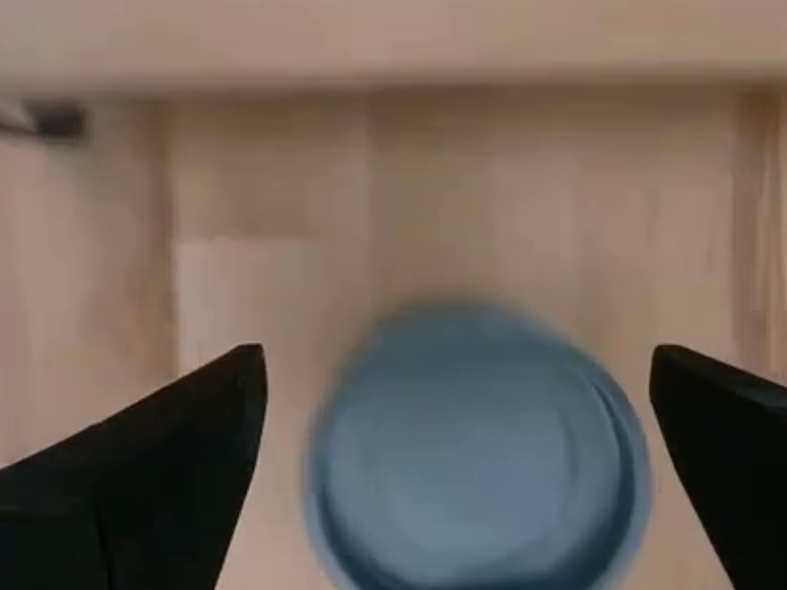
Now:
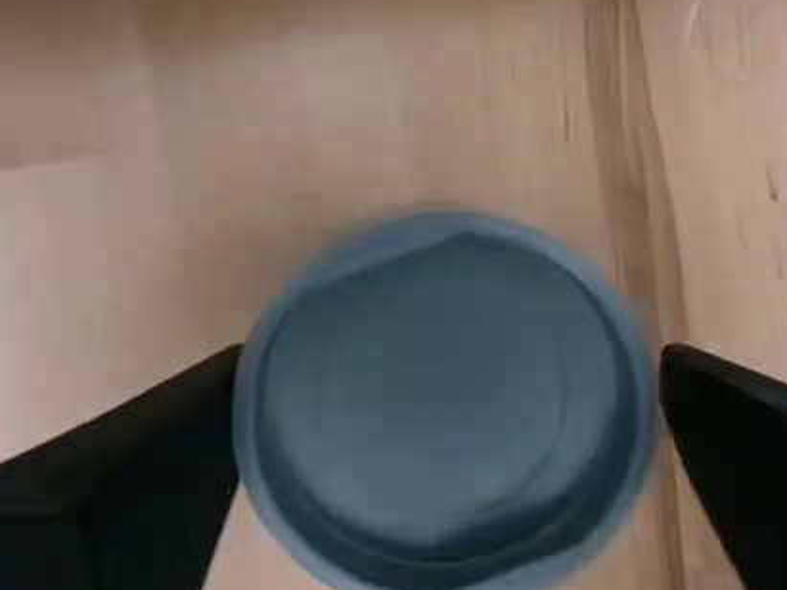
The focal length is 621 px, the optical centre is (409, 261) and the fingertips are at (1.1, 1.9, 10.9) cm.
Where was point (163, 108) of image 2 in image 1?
[375, 209]
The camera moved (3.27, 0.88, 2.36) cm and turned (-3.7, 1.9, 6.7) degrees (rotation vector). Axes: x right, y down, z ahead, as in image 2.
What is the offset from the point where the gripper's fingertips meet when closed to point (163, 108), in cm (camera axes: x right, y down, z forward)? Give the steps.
Same point in image 1: (375, 209)
Lens distortion: small
Corrected for the turn = (375, 209) rotated by (3.7, -1.9, -6.7) degrees = (346, 174)
Parallax in x = 346 - 163 = 183 px
Pixels from centre = 346 - 409 = -63 px
Depth = (focal length * move right - pixels from centre * move ahead) / parallax = (621 * 3.27 - (-63) * 2.36) / 183 = (2030.67 - (-148.68)) / 183 = 2179.35 / 183 = 11.9 cm
Right of the camera = (x - centre x) * depth / focal length = (163 - 409) * 11.9 / 621 = -4.7 cm
Down from the camera = (y - centre y) * depth / focal length = (108 - 261) * 11.9 / 621 = -2.9 cm
Offset = (right, down, depth) - fingertips = (-4.7, -2.9, 11.9) - (1.1, 1.9, 10.9) = (-5.8, -4.8, 1.0) cm
If I closed now, would that point be between the fingertips? no
